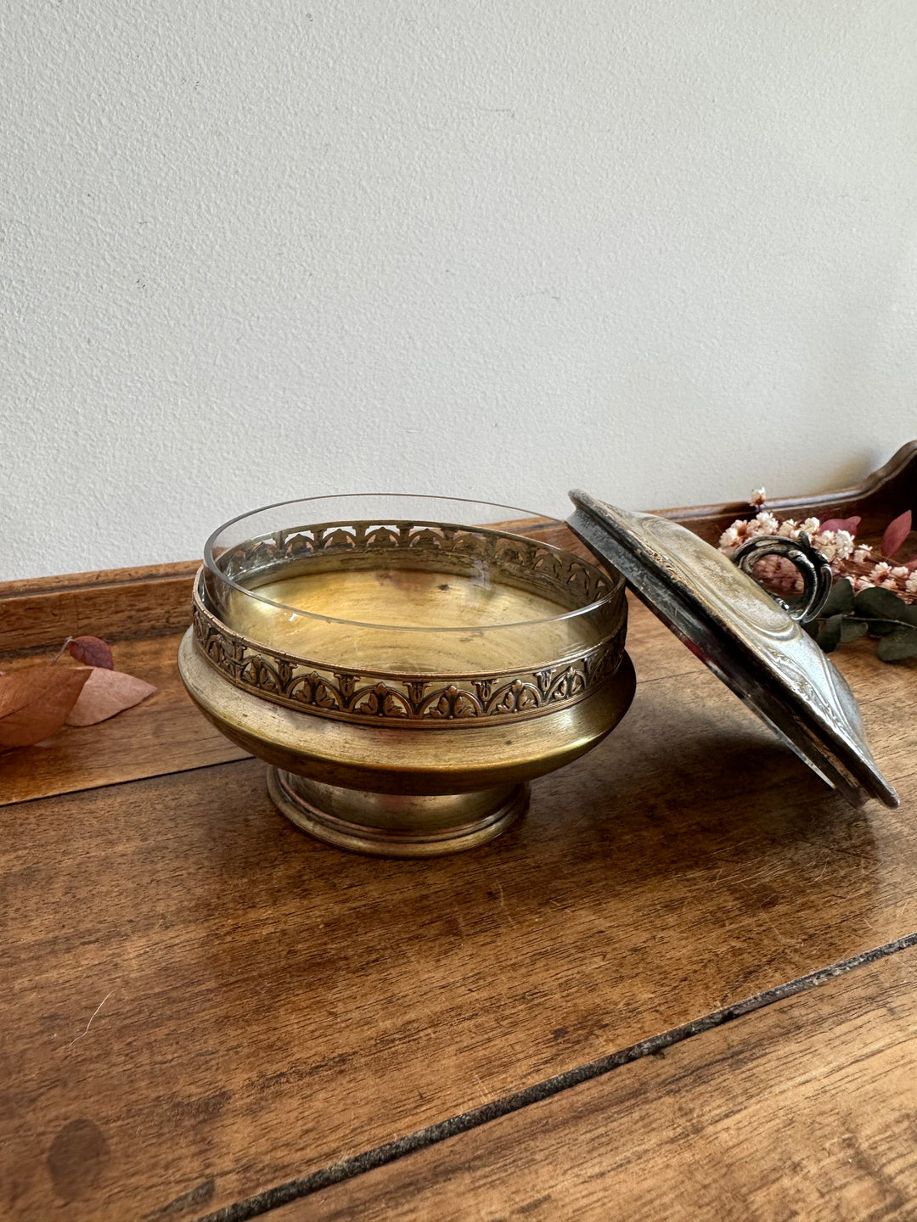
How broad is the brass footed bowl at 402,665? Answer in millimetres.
140 millimetres.
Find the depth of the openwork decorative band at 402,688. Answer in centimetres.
36.1 centimetres.
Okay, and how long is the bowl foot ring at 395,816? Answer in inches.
3.0 inches.
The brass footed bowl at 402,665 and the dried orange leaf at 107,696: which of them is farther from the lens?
The dried orange leaf.
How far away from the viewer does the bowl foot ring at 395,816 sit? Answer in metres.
0.403 metres.
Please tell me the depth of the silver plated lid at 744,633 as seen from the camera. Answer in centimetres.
38.4 centimetres.
